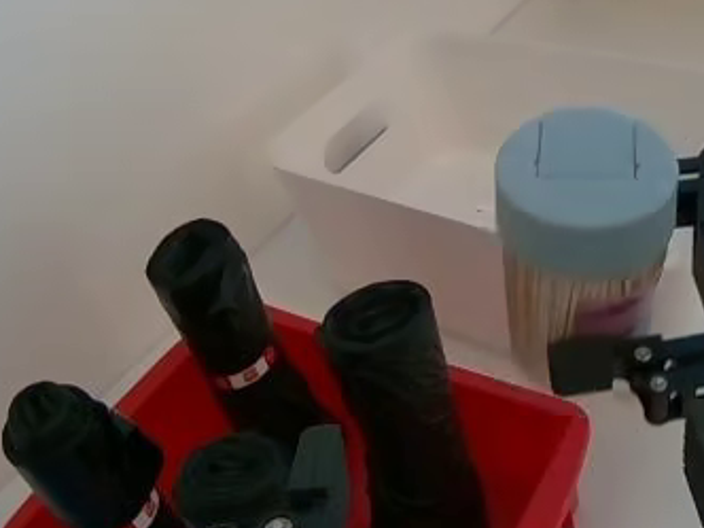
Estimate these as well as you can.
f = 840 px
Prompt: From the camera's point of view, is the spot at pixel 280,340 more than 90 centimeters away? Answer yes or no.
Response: No

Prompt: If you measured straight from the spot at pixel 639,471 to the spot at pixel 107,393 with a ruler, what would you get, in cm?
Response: 35

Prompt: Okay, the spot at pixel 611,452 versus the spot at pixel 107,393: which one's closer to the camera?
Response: spot at pixel 611,452

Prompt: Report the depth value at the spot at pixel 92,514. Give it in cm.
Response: 38

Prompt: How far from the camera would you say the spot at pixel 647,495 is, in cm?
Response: 44

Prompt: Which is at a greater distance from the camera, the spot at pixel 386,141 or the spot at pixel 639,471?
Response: spot at pixel 386,141

